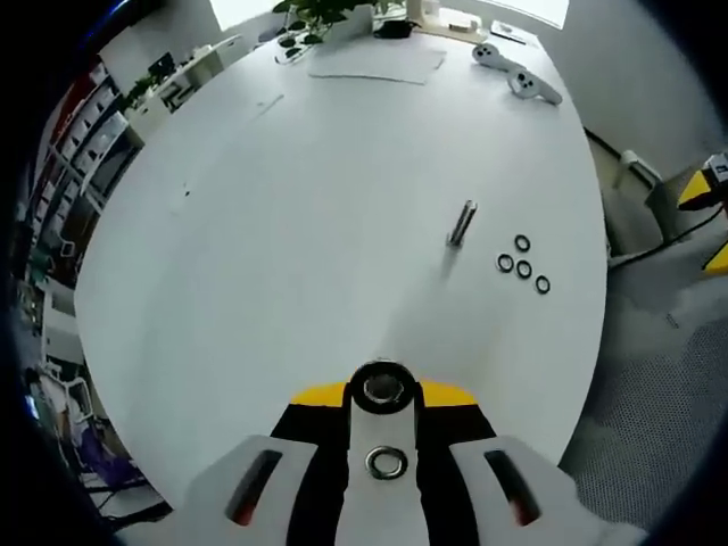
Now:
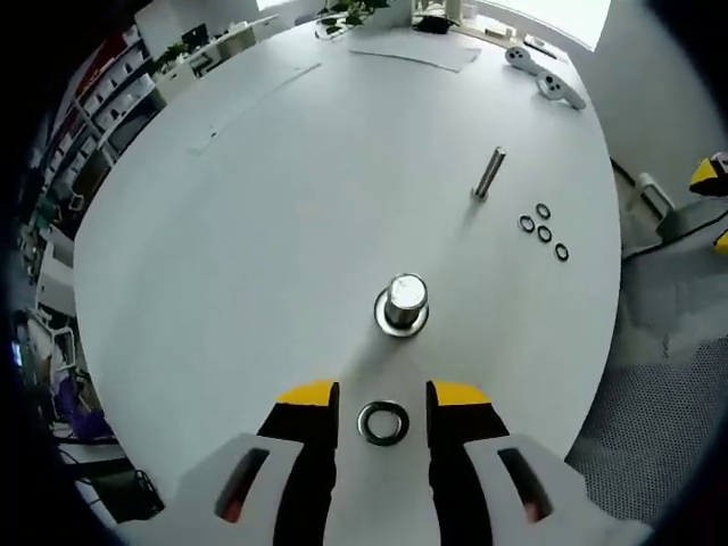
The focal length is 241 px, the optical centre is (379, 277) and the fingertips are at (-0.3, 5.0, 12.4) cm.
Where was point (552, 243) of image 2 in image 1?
[532, 278]
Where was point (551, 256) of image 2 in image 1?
[532, 291]
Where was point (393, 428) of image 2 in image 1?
[395, 467]
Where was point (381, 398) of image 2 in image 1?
[383, 444]
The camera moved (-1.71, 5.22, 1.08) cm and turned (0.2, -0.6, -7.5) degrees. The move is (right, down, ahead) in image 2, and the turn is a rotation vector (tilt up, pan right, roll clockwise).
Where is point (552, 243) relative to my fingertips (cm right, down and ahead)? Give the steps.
In image 1: (532, 278)
Lens distortion: too large to triangulate
Estimated depth: about 18.7 cm
Right of the camera: about 16.7 cm
Down from the camera: about -3.2 cm
Offset = (right, down, depth) - fingertips = (16.7, -3.2, 18.7) - (-0.3, 5.0, 12.4) = (17.0, -8.2, 6.3) cm
Between the fingers? no
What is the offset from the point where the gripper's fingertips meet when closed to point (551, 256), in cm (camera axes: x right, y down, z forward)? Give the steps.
In image 1: (532, 291)
Lens distortion: too large to triangulate
Estimated depth: about 18.3 cm
Right of the camera: about 16.1 cm
Down from the camera: about -2.0 cm
Offset = (right, down, depth) - fingertips = (16.1, -2.0, 18.3) - (-0.3, 5.0, 12.4) = (16.4, -7.0, 5.9) cm
Between the fingers? no
